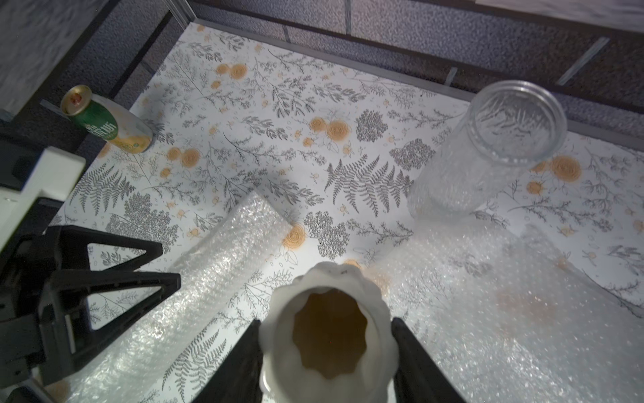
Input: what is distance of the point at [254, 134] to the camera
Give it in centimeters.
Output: about 43.8 cm
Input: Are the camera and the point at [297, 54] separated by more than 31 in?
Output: nope
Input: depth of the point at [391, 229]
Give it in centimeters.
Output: about 35.6 cm
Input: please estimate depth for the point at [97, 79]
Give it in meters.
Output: about 0.479 m
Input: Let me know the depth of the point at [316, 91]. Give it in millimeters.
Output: about 446 mm
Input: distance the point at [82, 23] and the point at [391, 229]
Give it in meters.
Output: about 0.681 m
